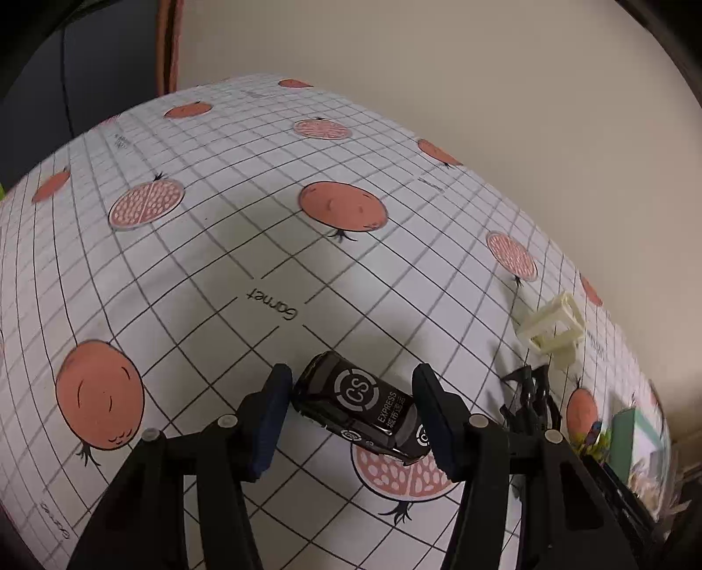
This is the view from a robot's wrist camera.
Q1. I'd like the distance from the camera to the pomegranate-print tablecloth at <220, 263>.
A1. roughly 15.0 cm

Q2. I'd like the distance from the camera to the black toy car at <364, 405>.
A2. roughly 10.1 cm

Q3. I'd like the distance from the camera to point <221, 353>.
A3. roughly 12.5 cm

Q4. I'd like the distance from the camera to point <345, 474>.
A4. roughly 11.0 cm

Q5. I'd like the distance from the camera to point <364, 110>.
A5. roughly 33.8 cm

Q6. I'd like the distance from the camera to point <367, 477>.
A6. roughly 11.1 cm

